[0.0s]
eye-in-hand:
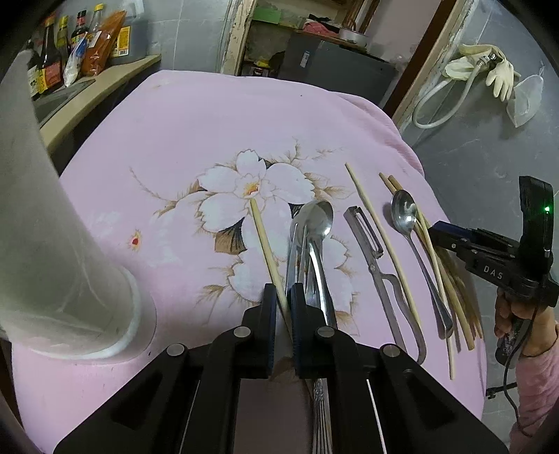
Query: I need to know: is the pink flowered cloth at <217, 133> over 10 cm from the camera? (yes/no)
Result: Yes.
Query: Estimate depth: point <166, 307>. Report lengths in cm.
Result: 10.7 cm.
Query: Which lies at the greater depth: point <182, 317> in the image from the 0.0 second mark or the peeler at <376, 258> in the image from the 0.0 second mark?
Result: The peeler at <376, 258> in the image from the 0.0 second mark.
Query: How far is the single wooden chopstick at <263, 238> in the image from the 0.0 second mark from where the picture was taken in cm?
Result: 14.8 cm.
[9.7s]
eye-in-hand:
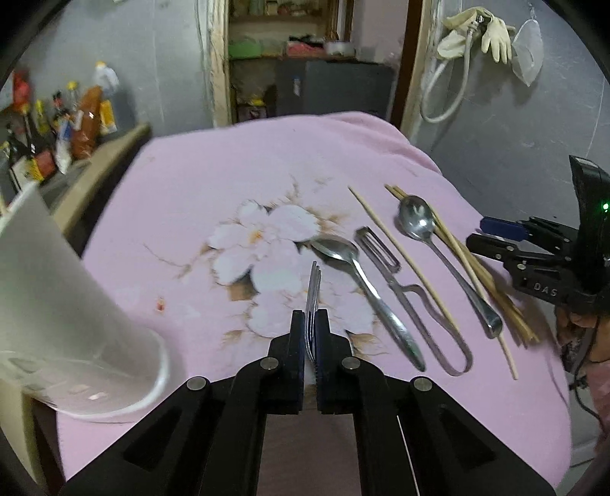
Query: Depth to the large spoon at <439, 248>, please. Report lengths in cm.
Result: 20.0 cm.
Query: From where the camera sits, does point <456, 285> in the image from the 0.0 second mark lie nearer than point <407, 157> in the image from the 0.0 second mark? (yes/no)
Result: Yes.
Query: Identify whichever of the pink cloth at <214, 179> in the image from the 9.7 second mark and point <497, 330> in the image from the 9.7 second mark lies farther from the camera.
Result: The pink cloth at <214, 179> in the image from the 9.7 second mark.
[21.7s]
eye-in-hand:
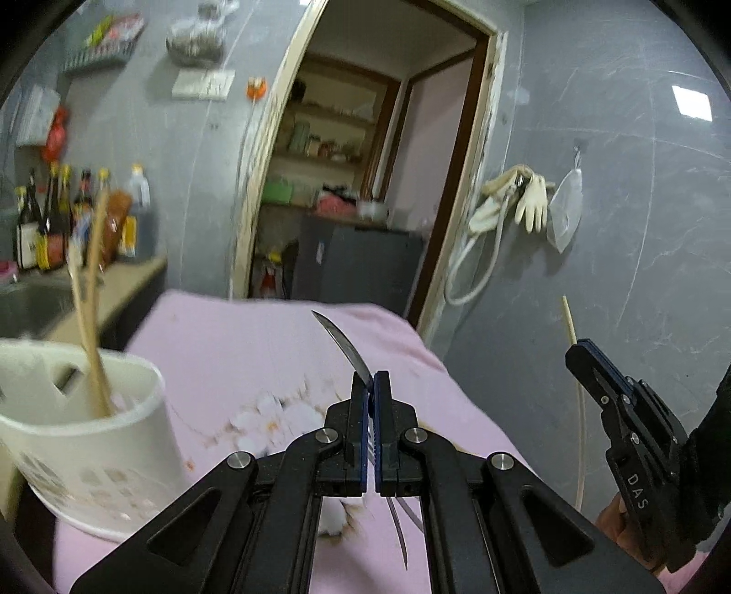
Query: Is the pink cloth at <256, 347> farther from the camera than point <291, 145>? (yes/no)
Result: No.
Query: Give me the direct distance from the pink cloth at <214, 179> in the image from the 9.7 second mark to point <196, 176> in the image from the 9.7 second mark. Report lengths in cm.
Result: 2.9 cm.
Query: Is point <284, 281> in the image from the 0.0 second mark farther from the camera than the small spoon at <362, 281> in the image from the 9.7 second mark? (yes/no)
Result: No.
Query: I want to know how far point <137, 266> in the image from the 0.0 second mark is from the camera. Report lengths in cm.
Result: 11.4 cm.
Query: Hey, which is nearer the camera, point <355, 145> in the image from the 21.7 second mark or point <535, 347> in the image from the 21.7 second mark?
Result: Point <535, 347> in the image from the 21.7 second mark.
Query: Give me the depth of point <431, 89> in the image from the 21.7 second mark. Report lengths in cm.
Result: 137.4 cm.
